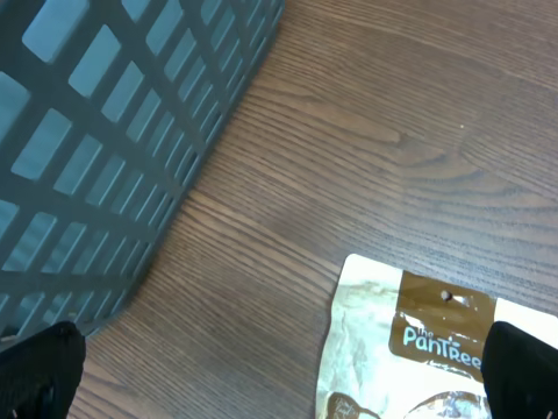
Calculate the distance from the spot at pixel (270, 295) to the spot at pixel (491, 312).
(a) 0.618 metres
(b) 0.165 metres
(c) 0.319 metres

(b) 0.165 metres

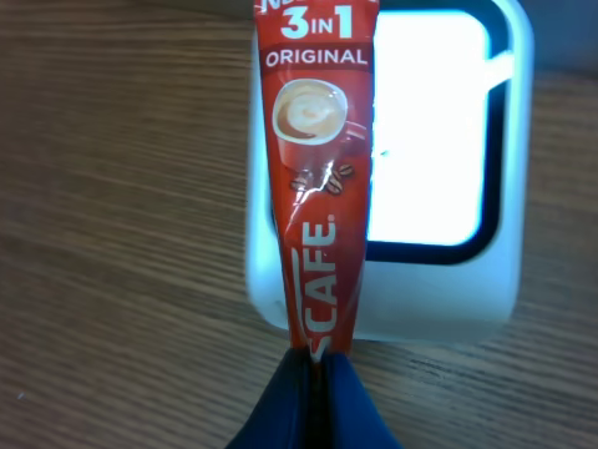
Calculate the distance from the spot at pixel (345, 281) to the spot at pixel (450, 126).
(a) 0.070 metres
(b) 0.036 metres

(a) 0.070 metres

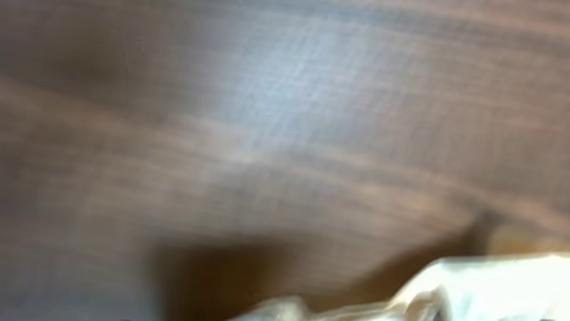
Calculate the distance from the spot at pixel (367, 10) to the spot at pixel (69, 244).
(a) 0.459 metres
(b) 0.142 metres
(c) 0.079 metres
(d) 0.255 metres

(b) 0.142 metres

